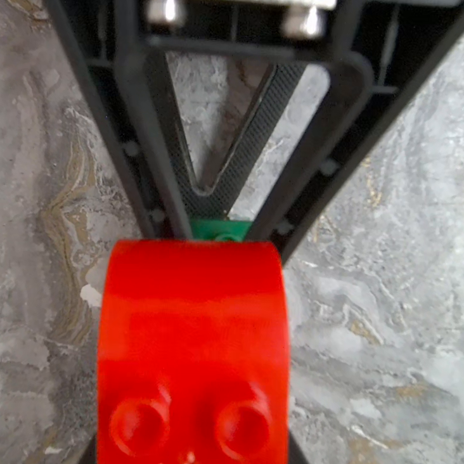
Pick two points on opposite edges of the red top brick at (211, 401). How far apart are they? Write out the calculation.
True size ≈ 3.1 cm
Opposite edges: (98, 400), (288, 402)
Size in pixels = √((288 − 98)² + (402 − 400)²) = 190 px
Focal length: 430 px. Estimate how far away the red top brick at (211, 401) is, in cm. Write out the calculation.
Distance = focal length × true size ÷ size in pixels = 430 × 3.1 ÷ 190 = 7.0 cm
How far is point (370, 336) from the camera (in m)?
0.16
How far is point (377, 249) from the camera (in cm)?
15.9
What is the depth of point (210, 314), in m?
0.07
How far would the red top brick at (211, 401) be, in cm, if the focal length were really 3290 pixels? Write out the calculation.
Distance = focal length × true size ÷ size in pixels = 3290 × 3.1 ÷ 190 = 53.7 cm
